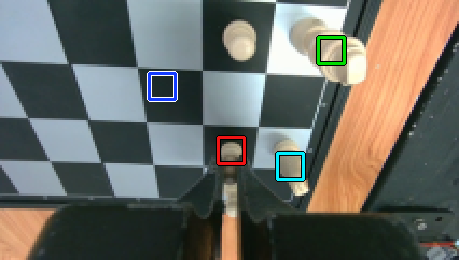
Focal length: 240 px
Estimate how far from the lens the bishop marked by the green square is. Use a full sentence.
The camera is separated from the bishop marked by the green square by 8.1 cm.
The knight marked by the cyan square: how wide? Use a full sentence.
A gripper closing on the knight marked by the cyan square needs an opening of about 1.6 cm.
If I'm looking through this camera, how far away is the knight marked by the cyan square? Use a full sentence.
Along the camera's viewing axis, the knight marked by the cyan square is 13.9 cm out.
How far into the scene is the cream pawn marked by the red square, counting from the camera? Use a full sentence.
The range from the camera to the cream pawn marked by the red square is 14.9 cm.
